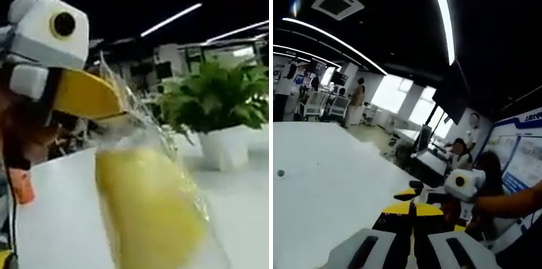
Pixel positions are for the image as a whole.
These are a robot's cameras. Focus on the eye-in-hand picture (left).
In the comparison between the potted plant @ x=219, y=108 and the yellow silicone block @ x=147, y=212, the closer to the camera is the yellow silicone block.
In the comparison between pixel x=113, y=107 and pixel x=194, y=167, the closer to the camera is pixel x=113, y=107.
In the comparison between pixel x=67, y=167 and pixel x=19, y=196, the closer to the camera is pixel x=19, y=196.
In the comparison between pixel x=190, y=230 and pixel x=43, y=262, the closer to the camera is pixel x=190, y=230.
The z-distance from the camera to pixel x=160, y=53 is 528.4 centimetres.
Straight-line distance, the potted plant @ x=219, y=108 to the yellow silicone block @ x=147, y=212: 69.0 centimetres.
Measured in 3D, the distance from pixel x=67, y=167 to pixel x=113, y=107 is 136.9 centimetres.
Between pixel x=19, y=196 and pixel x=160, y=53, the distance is 469.4 centimetres.
